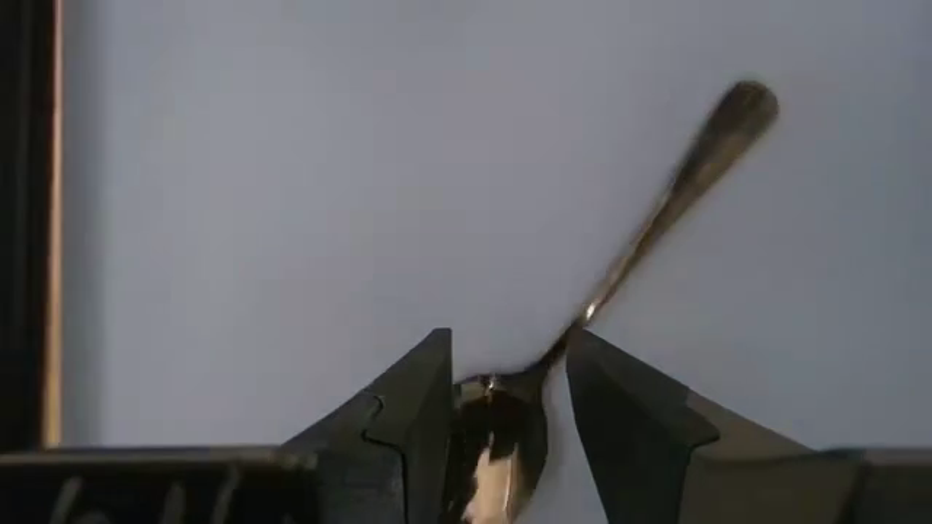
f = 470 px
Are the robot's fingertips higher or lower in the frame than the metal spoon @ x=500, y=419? higher
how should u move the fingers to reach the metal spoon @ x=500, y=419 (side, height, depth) 0.1 cm left / 3.3 cm down / 1.7 cm forward
